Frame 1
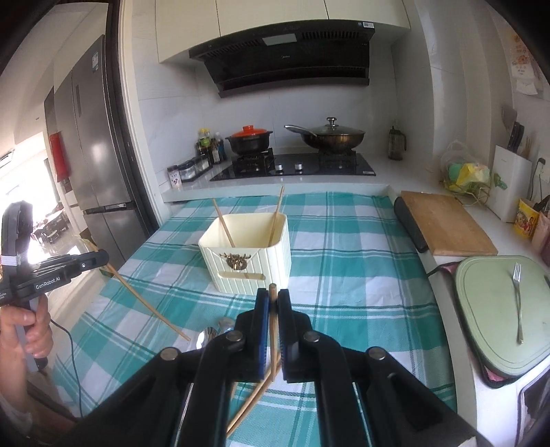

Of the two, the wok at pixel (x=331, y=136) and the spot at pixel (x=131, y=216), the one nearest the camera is the wok at pixel (x=331, y=136).
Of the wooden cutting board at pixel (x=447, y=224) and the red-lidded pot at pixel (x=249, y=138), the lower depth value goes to the wooden cutting board.
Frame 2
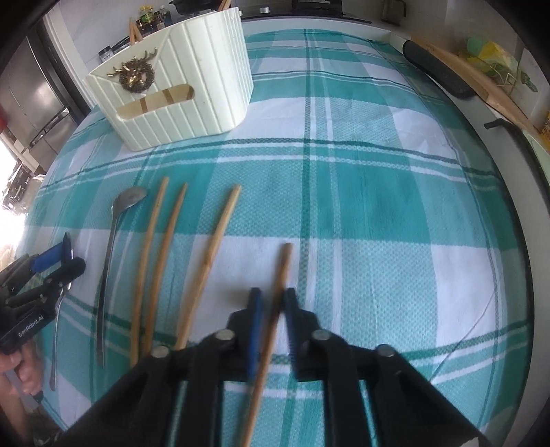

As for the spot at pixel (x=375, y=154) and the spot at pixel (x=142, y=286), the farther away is the spot at pixel (x=375, y=154).
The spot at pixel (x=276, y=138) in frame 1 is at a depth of 122.6cm.
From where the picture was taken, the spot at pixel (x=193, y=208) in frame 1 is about 85.3cm away.
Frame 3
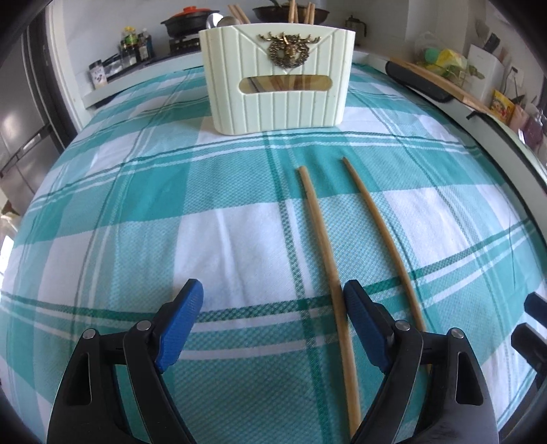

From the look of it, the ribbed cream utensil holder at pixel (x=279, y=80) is 17.2cm from the camera.
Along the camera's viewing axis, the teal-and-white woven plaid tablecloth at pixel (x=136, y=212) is 15.5cm out.
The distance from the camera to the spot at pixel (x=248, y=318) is 10.8cm.
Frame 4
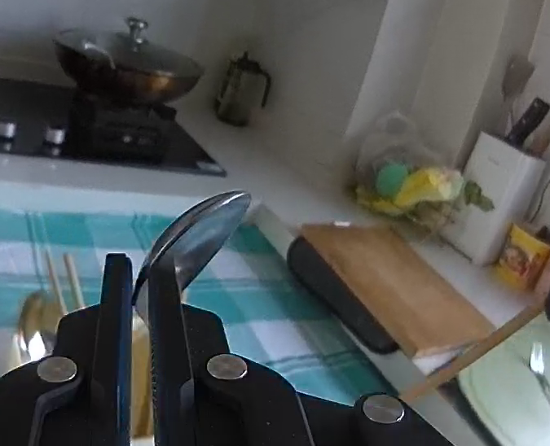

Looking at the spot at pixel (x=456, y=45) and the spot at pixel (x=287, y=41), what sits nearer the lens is the spot at pixel (x=456, y=45).
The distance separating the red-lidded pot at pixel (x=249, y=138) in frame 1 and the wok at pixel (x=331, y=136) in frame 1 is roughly 39.3cm.
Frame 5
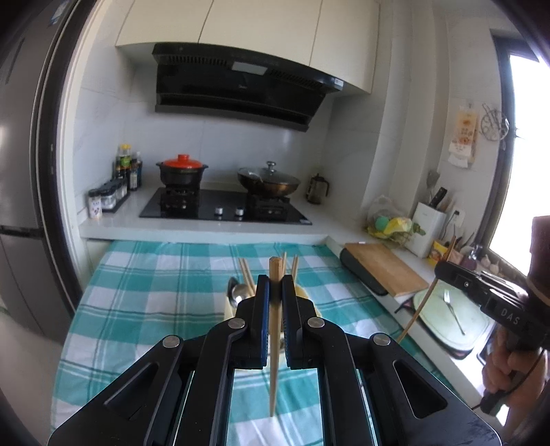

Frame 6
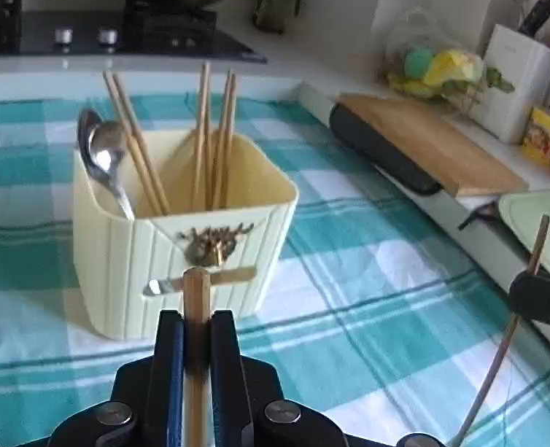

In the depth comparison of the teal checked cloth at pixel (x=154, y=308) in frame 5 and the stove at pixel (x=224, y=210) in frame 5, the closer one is the teal checked cloth.
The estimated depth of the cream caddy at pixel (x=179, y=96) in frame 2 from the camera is 14.6cm.
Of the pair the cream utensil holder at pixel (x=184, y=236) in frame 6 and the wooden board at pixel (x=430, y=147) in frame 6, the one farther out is the wooden board.
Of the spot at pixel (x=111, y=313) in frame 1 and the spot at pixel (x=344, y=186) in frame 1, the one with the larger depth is the spot at pixel (x=344, y=186) in frame 1.
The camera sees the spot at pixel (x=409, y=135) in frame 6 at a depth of 69.3cm.
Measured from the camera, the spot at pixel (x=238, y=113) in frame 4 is 133.0cm away.
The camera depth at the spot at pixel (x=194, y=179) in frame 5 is 88.8cm.
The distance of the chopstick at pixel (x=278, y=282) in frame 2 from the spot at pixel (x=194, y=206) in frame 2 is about 8.9cm.
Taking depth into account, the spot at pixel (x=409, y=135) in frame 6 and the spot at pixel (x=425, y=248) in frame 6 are 20.6cm apart.
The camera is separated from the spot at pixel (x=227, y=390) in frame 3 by 8.3cm.
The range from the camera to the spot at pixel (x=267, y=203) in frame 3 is 15.7cm.
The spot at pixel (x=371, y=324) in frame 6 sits 43.7cm from the camera.
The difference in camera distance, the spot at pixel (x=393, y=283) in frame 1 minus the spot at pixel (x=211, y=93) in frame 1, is -73.1cm.
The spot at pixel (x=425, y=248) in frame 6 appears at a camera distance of 57.7cm.
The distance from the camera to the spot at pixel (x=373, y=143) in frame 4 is 106.8cm.
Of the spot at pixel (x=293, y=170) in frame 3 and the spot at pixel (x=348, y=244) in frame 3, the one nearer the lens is the spot at pixel (x=348, y=244) in frame 3.
